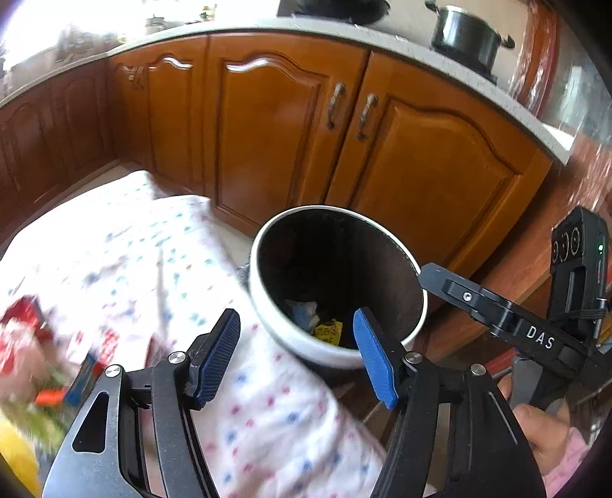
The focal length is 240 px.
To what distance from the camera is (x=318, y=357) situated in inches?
7.11

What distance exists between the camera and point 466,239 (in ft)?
1.488

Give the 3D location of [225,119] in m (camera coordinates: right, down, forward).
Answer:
(-0.202, -0.383, 0.588)

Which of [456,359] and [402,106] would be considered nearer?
[402,106]

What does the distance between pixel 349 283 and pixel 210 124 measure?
0.620 m

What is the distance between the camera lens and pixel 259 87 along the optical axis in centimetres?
47.9

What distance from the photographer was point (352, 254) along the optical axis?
0.335 m

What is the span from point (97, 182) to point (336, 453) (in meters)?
1.615

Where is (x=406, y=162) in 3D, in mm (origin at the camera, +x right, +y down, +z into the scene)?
(237, -190, 437)

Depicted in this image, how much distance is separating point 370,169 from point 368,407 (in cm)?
50.2

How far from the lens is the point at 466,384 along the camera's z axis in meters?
0.058

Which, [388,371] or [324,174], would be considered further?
[324,174]

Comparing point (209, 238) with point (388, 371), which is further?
point (209, 238)

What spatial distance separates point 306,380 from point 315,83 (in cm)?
52.9

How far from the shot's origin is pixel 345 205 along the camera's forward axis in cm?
58.0

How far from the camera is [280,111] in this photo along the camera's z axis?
49.9 centimetres

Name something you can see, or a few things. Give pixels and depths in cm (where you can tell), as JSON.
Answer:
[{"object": "white round bin", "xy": [264, 306], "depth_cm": 19.4}, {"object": "yellow scrap", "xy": [328, 332], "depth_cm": 36.2}, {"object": "black pot", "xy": [466, 34]}, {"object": "dotted white cloth", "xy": [160, 261], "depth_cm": 22.9}]

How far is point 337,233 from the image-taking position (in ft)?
1.051
